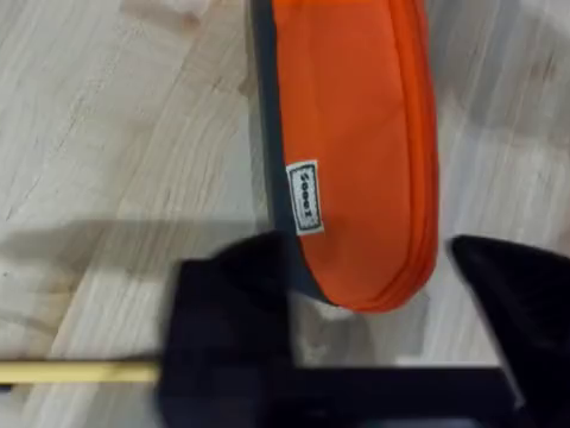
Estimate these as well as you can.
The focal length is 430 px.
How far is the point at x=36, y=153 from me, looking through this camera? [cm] 23.5 cm
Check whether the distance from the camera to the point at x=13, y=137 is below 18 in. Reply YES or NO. YES
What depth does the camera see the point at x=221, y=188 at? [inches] 10.2 in
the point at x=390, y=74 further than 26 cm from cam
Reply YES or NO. NO
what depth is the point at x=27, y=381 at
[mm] 213 mm
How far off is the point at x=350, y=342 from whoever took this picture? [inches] 10.5 in
